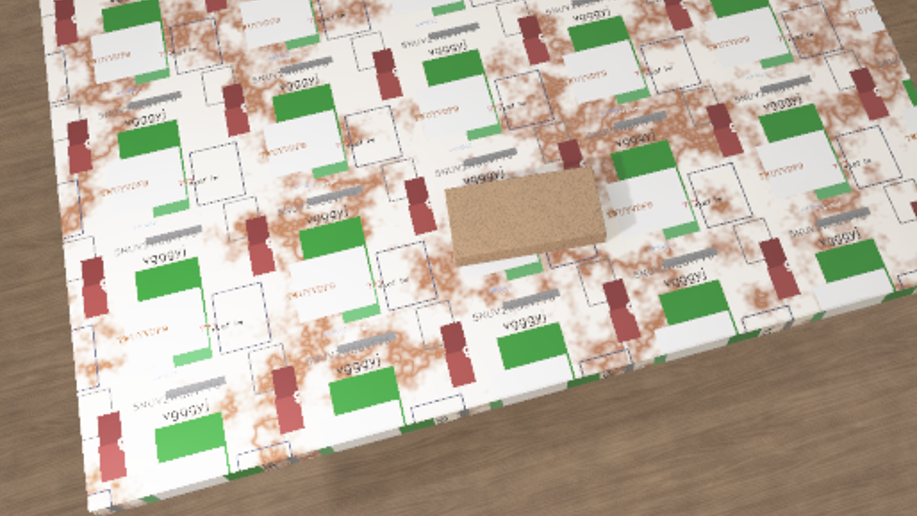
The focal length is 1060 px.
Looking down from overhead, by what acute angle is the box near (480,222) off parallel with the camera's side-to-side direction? 8 degrees.
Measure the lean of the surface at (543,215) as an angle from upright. 90 degrees.
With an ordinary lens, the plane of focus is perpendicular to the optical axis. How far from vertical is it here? 66 degrees.
